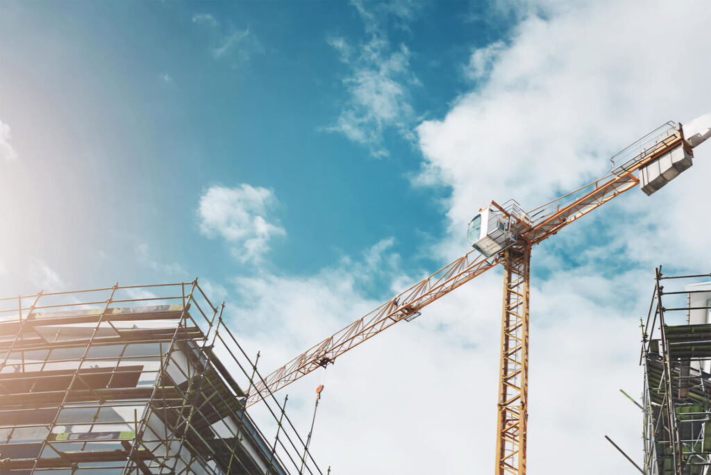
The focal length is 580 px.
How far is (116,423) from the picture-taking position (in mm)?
15070

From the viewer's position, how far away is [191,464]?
17531 mm

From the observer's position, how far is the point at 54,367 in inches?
713

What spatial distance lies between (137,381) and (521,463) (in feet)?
65.5

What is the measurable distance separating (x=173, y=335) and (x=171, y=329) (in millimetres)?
759

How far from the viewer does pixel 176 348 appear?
16.9m

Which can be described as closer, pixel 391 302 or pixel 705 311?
pixel 705 311

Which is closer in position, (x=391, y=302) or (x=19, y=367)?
(x=19, y=367)

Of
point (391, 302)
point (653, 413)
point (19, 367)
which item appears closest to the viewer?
point (19, 367)

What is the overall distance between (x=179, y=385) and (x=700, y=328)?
1522 centimetres

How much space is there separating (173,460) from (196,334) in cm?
377

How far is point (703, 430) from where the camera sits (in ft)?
55.3

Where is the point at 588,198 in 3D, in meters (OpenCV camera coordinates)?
(14.04, -2.32, 35.25)

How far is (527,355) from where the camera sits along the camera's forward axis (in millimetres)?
33281

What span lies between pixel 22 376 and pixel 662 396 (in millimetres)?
21696

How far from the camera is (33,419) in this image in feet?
57.4

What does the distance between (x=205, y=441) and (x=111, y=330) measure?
181 inches

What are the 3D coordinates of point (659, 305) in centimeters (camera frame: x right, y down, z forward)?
(925, 208, 1781)

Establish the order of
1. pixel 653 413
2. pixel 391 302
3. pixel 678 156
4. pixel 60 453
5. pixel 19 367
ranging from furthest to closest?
1. pixel 391 302
2. pixel 678 156
3. pixel 653 413
4. pixel 19 367
5. pixel 60 453

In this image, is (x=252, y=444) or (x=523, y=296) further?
(x=523, y=296)

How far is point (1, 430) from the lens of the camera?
17125mm

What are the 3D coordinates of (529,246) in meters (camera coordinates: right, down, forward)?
(10.94, 0.59, 36.78)

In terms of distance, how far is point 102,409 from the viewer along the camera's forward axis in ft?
53.9
